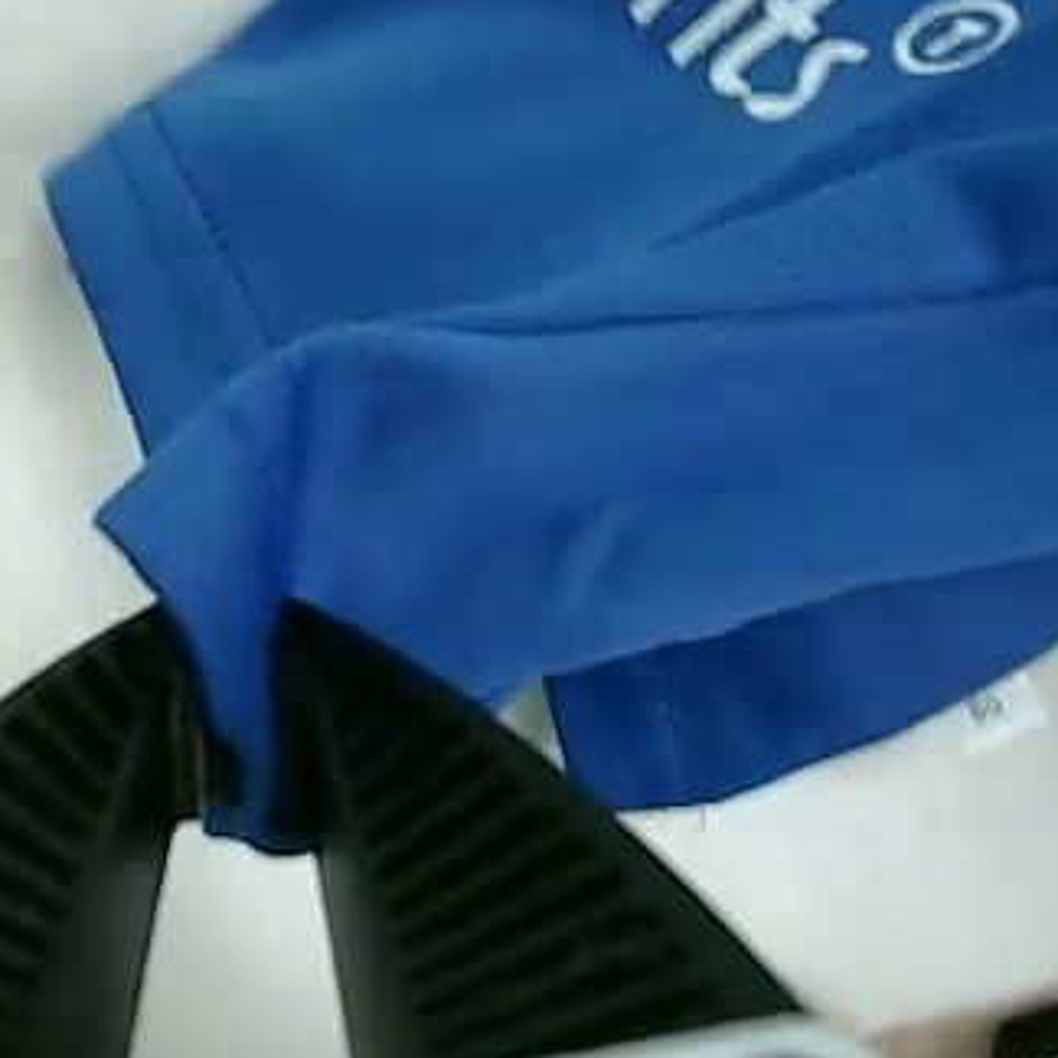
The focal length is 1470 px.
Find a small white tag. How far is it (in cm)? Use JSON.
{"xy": [1004, 710], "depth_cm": 24.3}
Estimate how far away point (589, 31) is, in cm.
20.6
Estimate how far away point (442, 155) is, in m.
0.21
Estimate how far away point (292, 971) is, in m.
0.27
